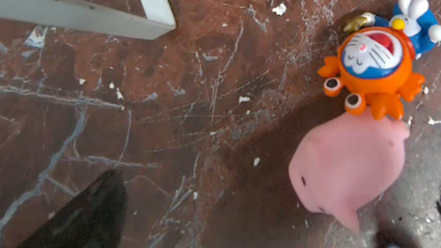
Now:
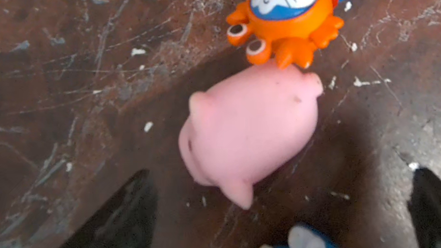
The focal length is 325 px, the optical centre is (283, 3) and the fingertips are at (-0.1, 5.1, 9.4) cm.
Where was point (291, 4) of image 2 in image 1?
[381, 65]
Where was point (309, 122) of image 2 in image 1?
[400, 161]
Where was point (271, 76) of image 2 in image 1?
[366, 124]
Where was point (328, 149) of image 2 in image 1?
[409, 179]
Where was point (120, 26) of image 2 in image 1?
[228, 78]
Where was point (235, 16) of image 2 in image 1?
[325, 69]
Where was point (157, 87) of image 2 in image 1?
[261, 128]
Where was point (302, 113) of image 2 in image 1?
[394, 154]
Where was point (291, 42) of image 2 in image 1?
[383, 96]
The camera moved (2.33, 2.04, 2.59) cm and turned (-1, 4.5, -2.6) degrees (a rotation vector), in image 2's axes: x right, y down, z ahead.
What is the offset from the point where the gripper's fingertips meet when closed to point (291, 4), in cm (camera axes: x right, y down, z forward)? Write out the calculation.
Match in image 1: (381, 65)
Lens distortion: small
Corrected for the turn = (381, 65) rotated by (1, -4.5, 2.6) degrees = (351, 62)
Disparity in x = 351 - 291 = 60 px
Pixels from centre = 351 - 283 = 68 px
Depth = (focal length × move right - pixels from centre × move ahead) / disparity = (325 × 2.33 - 68 × 2.59) / 60 = (757.25 - 176.12) / 60 = 581.13 / 60 = 9.7 cm
Right of the camera = (x - centre x) × depth / focal length = (291 - 283) × 9.7 / 325 = 0.2 cm
Down from the camera = (y - centre y) × depth / focal length = (4 - 3) × 9.7 / 325 = 0.0 cm
Offset = (right, down, depth) - fingertips = (0.2, 0.0, 9.7) - (-0.1, 5.1, 9.4) = (0.3, -5.1, 0.3) cm
Between the fingers? no
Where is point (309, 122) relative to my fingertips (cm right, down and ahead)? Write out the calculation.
Match in image 1: (400, 161)
Lens distortion: small
Corrected for the turn = (400, 161) rotated by (1, -4.5, 2.6) degrees = (364, 155)
Disparity in x = 364 - 309 = 55 px
Pixels from centre = 364 - 283 = 81 px
Depth = (focal length × move right - pixels from centre × move ahead) / disparity = (325 × 2.33 - 81 × 2.59) / 55 = (757.25 - 209.79) / 55 = 547.46 / 55 = 10.0 cm
Right of the camera ≈ 0.8 cm
Down from the camera ≈ 3.4 cm
Offset = (right, down, depth) - fingertips = (0.8, 3.4, 10.0) - (-0.1, 5.1, 9.4) = (0.9, -1.7, 0.6) cm
Between the fingers? maybe
